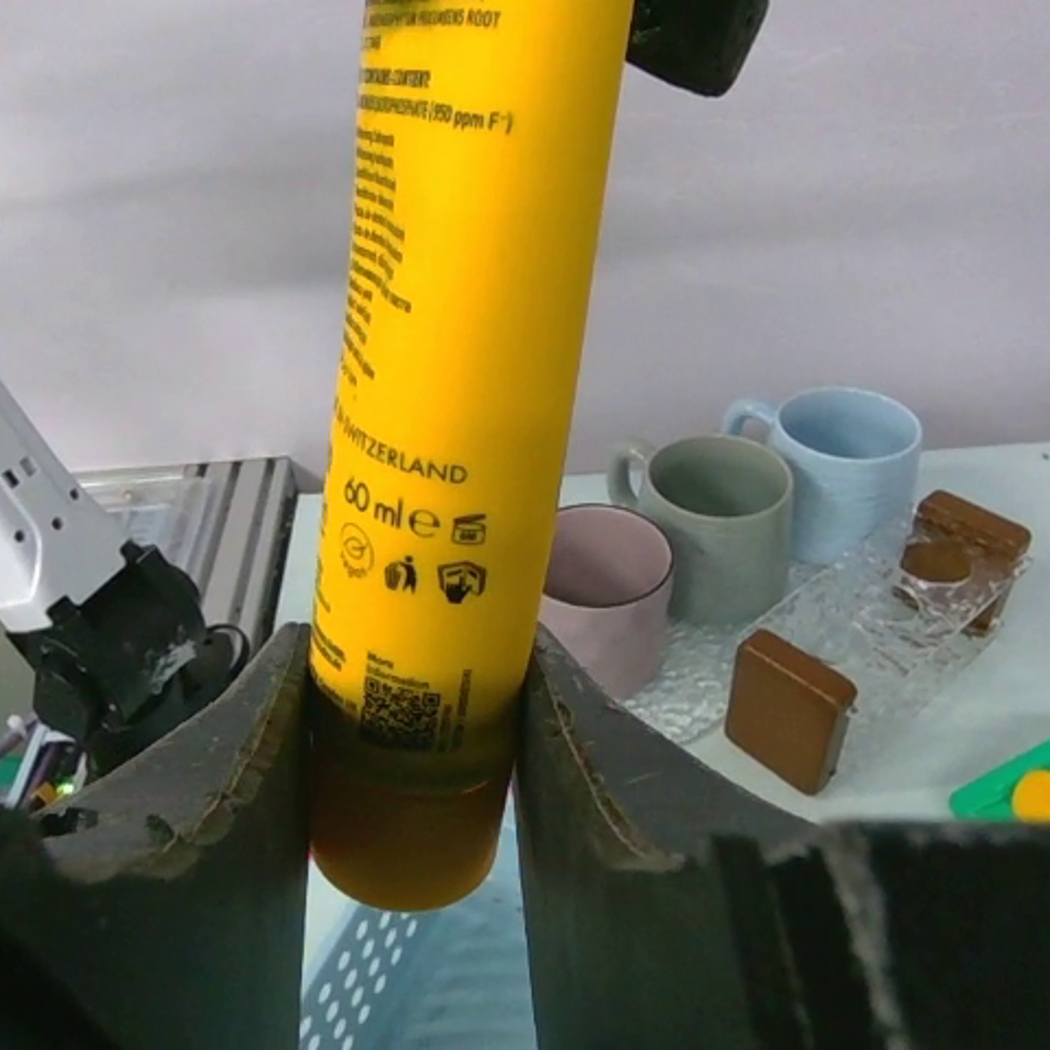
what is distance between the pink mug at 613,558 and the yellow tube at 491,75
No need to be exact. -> about 0.50 meters
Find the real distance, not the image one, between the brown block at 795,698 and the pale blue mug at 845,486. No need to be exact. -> about 0.18 meters
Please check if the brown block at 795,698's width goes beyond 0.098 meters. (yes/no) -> no
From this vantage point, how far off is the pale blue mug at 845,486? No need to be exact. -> about 0.59 meters
